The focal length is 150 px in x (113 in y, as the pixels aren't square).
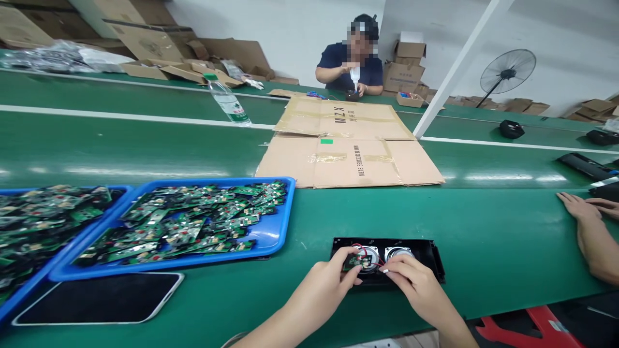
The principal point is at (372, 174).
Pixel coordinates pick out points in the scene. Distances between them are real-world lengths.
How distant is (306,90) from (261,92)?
1.115 ft

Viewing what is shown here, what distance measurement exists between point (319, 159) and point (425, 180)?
1.327ft

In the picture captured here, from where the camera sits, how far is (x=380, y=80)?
1.295 m

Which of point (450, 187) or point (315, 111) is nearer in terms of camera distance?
point (450, 187)

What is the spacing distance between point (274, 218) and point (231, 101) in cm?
59.8

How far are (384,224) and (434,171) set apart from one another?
339mm

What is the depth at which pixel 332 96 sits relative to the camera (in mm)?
1012

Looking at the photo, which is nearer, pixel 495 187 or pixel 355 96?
pixel 495 187

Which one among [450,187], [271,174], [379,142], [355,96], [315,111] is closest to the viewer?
[271,174]

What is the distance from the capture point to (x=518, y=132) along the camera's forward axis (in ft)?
3.493

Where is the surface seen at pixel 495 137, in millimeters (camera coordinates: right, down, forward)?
(895, -354, 1114)

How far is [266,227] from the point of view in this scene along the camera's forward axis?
36.9 centimetres

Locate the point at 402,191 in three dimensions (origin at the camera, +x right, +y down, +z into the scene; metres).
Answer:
(0.103, 0.082, 0.526)

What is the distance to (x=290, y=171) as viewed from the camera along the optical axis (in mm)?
503

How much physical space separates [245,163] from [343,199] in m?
0.401

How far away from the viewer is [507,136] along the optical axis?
106.8 cm

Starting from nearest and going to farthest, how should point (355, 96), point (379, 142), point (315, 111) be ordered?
1. point (379, 142)
2. point (315, 111)
3. point (355, 96)

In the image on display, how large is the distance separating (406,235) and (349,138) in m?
0.541

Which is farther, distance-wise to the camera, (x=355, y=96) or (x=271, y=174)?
(x=355, y=96)

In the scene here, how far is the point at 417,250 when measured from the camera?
0.376 m

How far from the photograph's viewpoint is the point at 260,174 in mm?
475

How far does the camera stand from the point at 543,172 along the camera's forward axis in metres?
0.817

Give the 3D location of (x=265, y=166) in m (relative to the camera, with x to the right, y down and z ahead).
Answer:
(-0.347, -0.031, 0.501)
